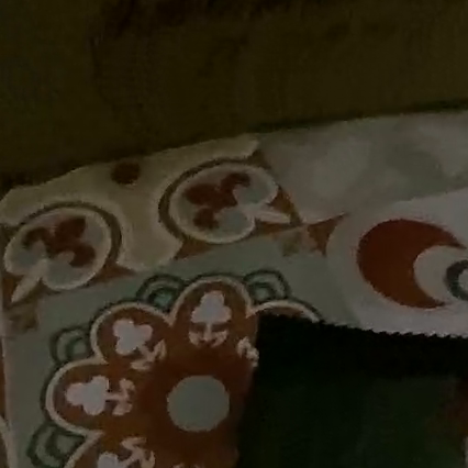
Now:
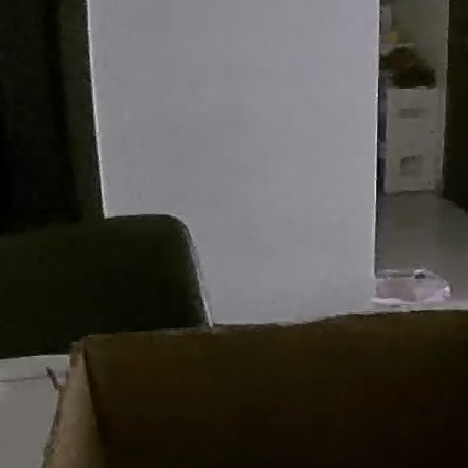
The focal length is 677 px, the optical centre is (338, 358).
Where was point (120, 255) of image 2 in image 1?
out of view
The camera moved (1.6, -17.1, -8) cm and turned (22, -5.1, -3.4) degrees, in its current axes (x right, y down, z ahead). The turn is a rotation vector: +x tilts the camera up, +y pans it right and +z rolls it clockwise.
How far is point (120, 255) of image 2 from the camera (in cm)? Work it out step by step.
Same point in image 1: out of view, so can't triangulate
Depth ≈ 67.8 cm
